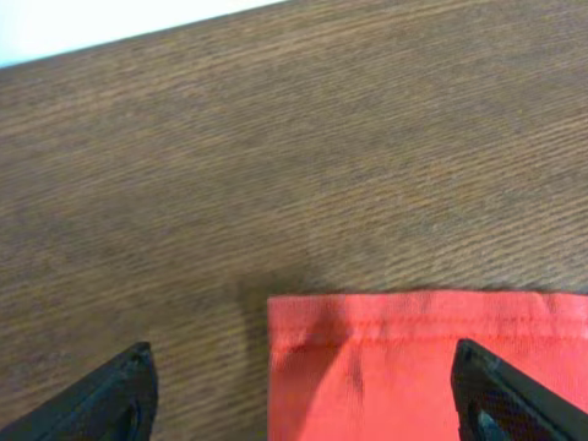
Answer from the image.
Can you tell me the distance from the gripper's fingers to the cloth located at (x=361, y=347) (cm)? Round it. 4 centimeters
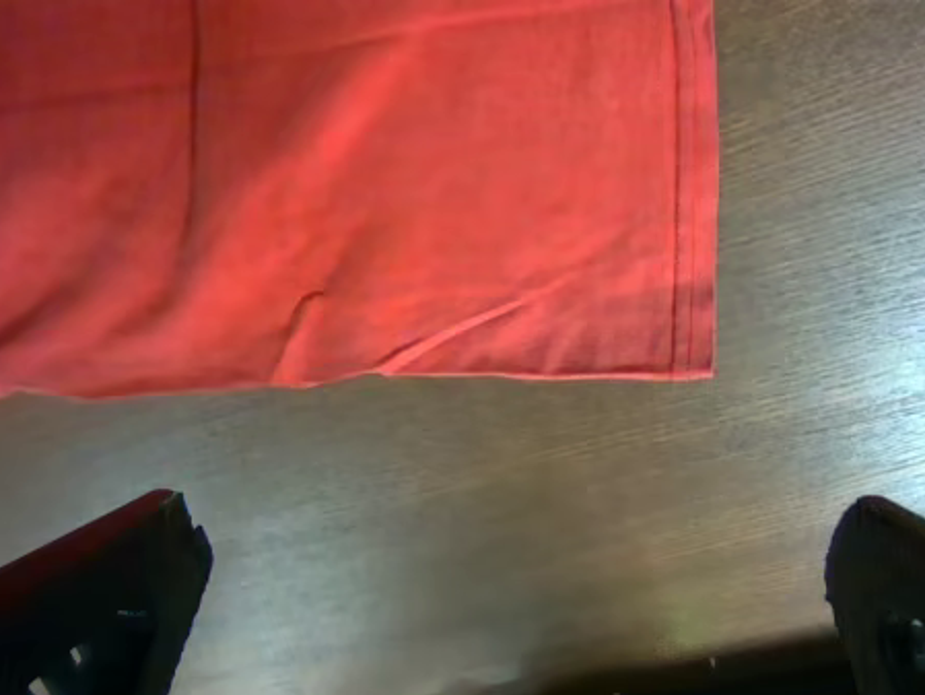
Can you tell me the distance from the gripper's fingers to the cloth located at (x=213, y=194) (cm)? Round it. 24 centimeters
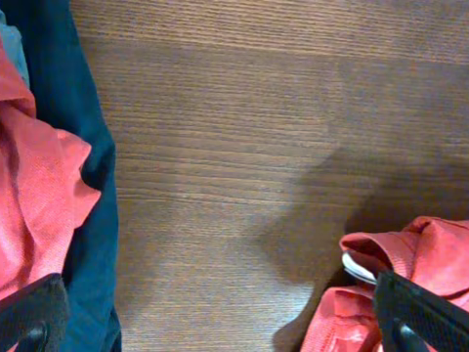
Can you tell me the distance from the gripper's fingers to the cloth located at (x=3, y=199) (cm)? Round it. 10 centimeters
